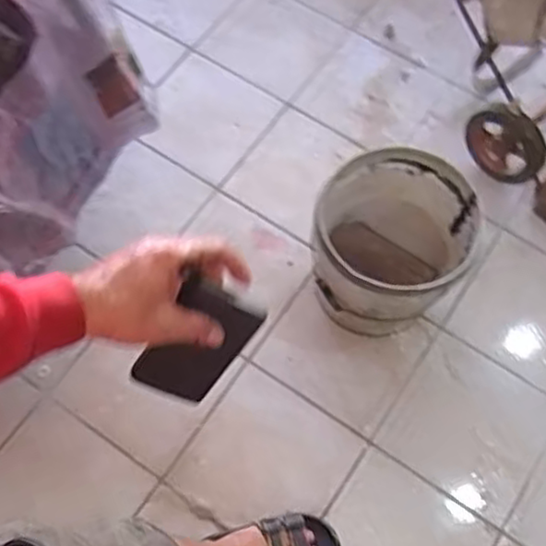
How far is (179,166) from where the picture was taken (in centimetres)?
162.3

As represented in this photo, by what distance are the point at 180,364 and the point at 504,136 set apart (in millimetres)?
1191

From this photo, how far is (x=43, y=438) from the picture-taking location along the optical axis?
137.8cm

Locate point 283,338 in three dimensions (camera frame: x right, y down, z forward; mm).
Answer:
(22, 137, 1471)

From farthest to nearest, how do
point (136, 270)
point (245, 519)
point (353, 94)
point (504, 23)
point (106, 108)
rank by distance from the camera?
1. point (353, 94)
2. point (504, 23)
3. point (245, 519)
4. point (106, 108)
5. point (136, 270)

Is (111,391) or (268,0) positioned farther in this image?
(268,0)

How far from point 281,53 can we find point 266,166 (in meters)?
0.348

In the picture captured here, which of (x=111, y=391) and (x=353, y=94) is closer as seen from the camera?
(x=111, y=391)

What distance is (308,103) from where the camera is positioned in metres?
1.720

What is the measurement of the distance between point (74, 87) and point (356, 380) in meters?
0.784

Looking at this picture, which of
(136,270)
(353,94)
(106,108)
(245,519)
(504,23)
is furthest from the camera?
(353,94)

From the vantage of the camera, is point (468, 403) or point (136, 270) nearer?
point (136, 270)

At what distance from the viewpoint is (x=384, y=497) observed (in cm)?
135.6

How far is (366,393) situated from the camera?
143.3 centimetres

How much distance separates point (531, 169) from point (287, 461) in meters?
0.841

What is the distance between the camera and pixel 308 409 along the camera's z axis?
1.414 meters

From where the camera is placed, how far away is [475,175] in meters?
1.659

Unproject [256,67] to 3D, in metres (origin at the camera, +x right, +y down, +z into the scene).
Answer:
(-0.041, -0.512, 1.754)

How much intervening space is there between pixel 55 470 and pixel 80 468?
0.047 meters

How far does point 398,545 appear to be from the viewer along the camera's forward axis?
1.326 m

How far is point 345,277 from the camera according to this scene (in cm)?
126.8

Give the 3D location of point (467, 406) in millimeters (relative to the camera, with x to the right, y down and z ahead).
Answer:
(394, 271, 1431)

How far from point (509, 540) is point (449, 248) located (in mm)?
571
